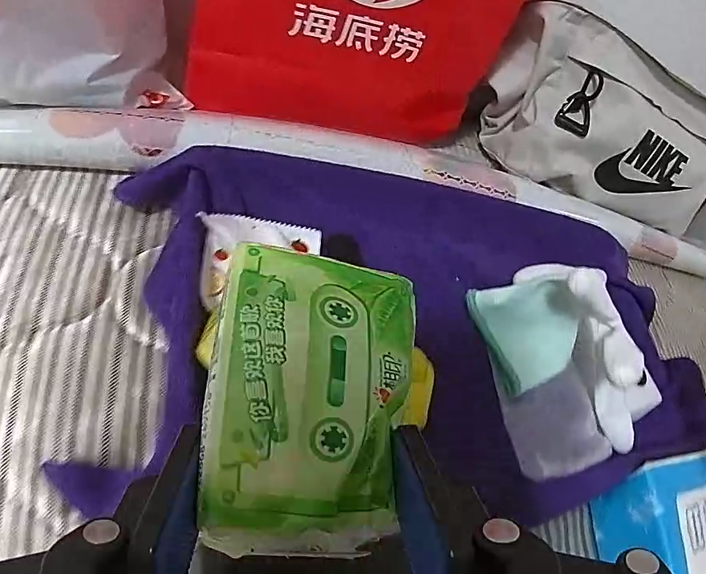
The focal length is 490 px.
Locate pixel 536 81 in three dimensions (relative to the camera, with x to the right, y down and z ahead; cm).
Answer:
(16.3, -17.8, 38.3)

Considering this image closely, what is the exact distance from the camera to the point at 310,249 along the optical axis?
27.9cm

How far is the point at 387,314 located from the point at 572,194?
364mm

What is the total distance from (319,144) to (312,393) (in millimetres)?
232

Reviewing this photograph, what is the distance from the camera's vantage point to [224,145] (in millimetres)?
277

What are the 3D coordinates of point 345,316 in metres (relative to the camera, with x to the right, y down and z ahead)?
(-0.002, 0.007, 0.120)

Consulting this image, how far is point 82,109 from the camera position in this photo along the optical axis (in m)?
0.261

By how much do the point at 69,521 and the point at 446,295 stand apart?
0.827 feet

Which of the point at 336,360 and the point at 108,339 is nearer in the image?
the point at 336,360

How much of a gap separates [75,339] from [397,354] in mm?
177

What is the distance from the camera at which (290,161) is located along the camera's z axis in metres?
0.290

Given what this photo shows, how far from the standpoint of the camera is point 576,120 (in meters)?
0.382

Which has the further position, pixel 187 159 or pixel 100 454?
pixel 187 159

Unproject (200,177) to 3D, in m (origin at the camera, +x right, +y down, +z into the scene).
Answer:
(-0.082, -0.061, 0.256)

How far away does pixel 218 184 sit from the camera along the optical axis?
264mm

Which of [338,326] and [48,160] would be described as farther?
[48,160]

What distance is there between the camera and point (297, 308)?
0.117 m

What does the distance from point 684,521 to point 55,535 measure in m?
0.321

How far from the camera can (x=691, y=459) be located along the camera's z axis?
9.39 inches

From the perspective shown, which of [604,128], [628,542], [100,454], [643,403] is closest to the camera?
[100,454]

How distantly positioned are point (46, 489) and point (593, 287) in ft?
0.890

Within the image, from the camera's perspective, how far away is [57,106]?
10.03 inches

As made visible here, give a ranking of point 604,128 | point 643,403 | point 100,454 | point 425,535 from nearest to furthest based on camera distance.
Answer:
1. point 425,535
2. point 100,454
3. point 643,403
4. point 604,128
